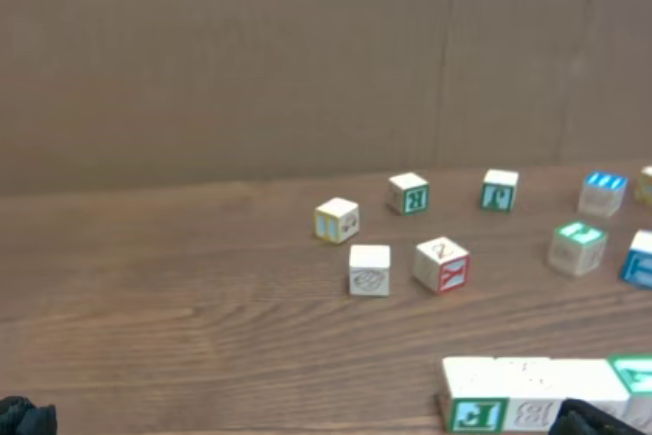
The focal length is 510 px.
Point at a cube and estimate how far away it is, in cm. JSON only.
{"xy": [368, 255], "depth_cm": 39.5}
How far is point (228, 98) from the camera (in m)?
0.585
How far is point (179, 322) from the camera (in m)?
0.389
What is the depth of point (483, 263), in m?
0.428
